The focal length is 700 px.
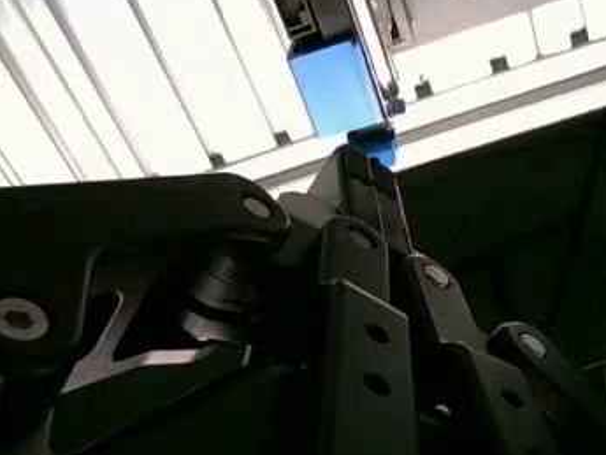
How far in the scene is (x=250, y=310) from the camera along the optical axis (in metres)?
0.114

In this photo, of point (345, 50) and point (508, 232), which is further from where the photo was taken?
point (508, 232)

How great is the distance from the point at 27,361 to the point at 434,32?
12.08 inches

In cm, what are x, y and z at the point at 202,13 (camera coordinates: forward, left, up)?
(35.1, 5.0, 10.8)

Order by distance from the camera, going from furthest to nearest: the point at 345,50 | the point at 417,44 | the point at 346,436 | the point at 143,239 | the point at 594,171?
1. the point at 594,171
2. the point at 417,44
3. the point at 345,50
4. the point at 143,239
5. the point at 346,436

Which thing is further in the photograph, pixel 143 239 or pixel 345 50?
pixel 345 50

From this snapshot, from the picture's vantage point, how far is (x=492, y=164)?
129.5 cm

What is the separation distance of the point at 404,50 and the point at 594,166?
1.054m

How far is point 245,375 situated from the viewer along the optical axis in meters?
0.087

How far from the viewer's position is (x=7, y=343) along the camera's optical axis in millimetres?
70

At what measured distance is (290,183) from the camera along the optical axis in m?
0.401

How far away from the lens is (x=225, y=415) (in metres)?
0.079

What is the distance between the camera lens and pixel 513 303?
56.99 inches

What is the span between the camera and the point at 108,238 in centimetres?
9.2

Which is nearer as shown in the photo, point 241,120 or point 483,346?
point 483,346

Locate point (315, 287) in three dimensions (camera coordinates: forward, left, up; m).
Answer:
(0.107, -0.002, -0.009)

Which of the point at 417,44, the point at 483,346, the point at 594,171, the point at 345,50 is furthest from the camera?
the point at 594,171

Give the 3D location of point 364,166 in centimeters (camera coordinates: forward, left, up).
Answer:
(16.0, -1.4, 1.4)

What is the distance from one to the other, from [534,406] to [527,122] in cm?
29.9

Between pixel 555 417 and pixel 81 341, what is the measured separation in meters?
0.074

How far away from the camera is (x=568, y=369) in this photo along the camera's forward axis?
0.389 feet

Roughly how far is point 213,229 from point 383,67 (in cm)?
11.6

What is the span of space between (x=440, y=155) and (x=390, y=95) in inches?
6.99
